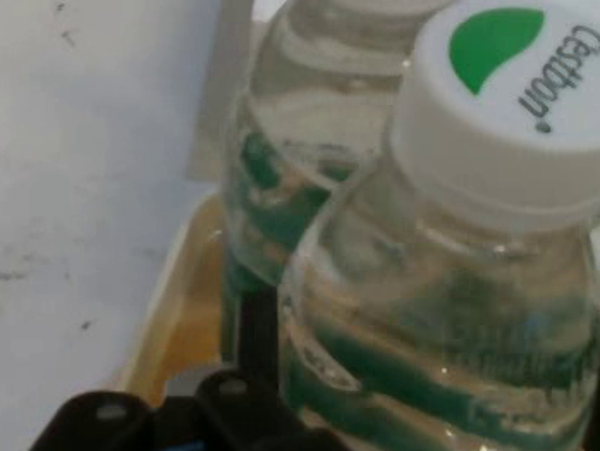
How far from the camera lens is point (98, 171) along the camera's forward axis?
0.390 m

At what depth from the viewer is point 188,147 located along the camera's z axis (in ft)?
1.307

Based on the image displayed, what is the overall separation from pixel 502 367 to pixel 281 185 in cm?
7.1

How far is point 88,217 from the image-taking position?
37.7 centimetres

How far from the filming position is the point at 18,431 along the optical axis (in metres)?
0.326

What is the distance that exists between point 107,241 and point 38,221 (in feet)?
0.090

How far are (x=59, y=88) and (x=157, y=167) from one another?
0.058 meters

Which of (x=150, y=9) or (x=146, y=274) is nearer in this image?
(x=146, y=274)

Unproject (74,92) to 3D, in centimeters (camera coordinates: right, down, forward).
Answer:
(-9.1, -5.4, 41.3)

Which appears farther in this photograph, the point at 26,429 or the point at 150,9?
the point at 150,9

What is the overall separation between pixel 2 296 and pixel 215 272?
75 millimetres

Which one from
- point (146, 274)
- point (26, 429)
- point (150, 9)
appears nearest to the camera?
point (26, 429)

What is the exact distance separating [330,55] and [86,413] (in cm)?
8.8

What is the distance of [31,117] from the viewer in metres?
0.403

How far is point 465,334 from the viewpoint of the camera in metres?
0.150

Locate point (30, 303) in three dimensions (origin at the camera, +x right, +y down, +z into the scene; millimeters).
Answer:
(-92, 27, 354)

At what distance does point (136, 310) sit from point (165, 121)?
0.087 meters

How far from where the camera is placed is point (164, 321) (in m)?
0.329

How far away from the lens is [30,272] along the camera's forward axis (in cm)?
36.1

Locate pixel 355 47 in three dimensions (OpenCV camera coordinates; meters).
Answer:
(0.010, -0.033, 0.191)

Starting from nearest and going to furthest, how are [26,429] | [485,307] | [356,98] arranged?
[485,307] < [356,98] < [26,429]

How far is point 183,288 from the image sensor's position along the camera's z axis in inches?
13.41

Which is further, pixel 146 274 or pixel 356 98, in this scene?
pixel 146 274
